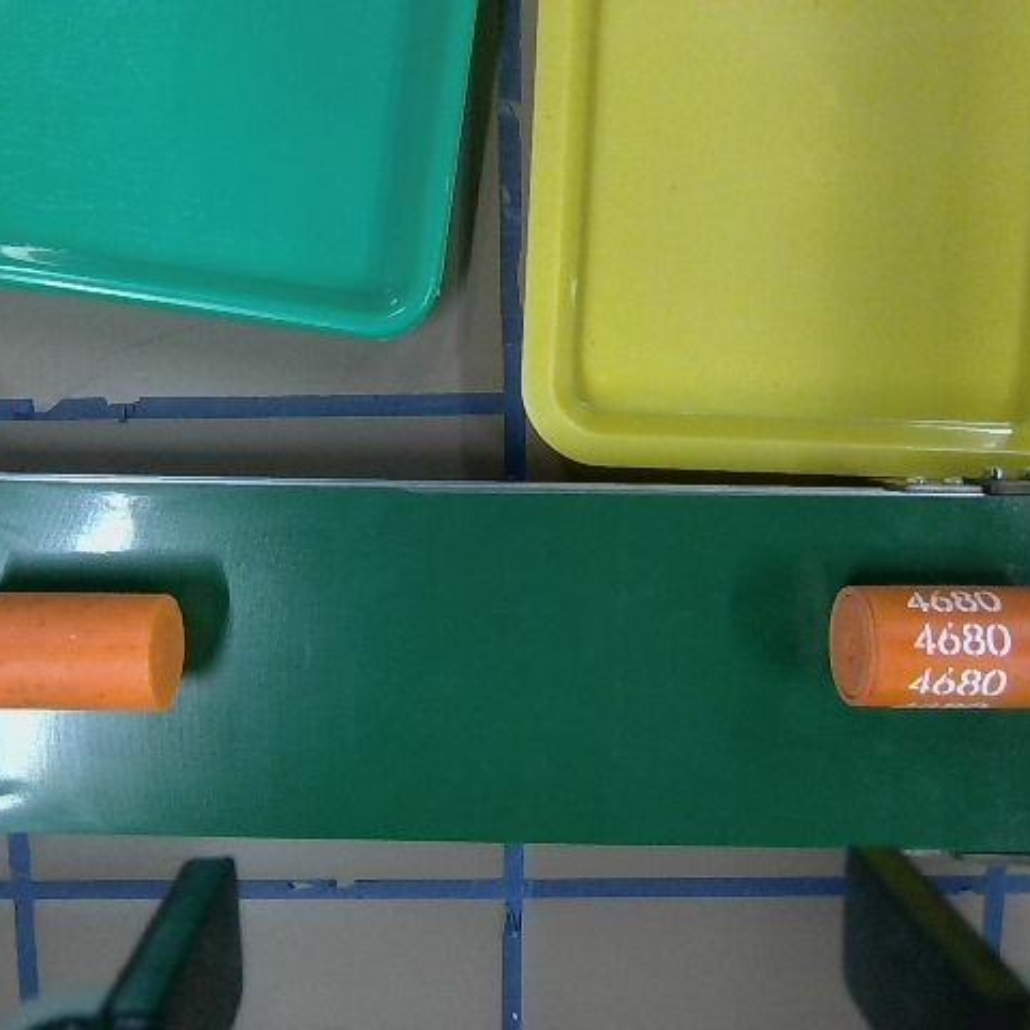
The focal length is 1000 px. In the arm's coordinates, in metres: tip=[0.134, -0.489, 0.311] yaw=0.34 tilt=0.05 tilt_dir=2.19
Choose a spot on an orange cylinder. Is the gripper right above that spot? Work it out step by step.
Orange cylinder: at (908, 644)
Spot straight below the gripper: (502, 620)
Offset right in the image ≈ 0.150 m
Offset up in the image ≈ -0.007 m
Image right, in the arm's axes = (cos(yaw), sin(yaw)) = (cos(0.34), sin(0.34)) = (0.943, 0.333)
Image up, in the arm's axes = (-sin(yaw), cos(yaw)) = (-0.333, 0.943)
Move = offset right × image right + offset up × image up = 0.150 × (0.943, 0.333) + (-0.007) × (-0.333, 0.943) = (0.144, 0.043) m
Goal = tip + move = (0.134, -0.489) + (0.144, 0.043) = (0.278, -0.446) m
Length of the move = √(0.144² + 0.043²) = 0.150 m
Lined up (within 0.02 m)? 0.150 ≥ 0.02, so no
